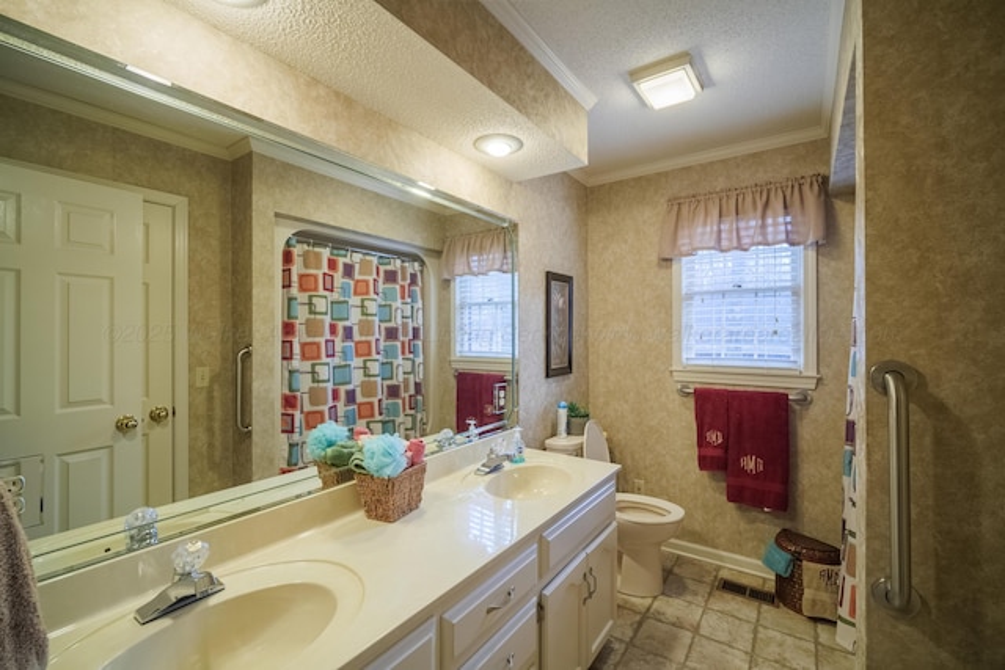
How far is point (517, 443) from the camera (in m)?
1.925
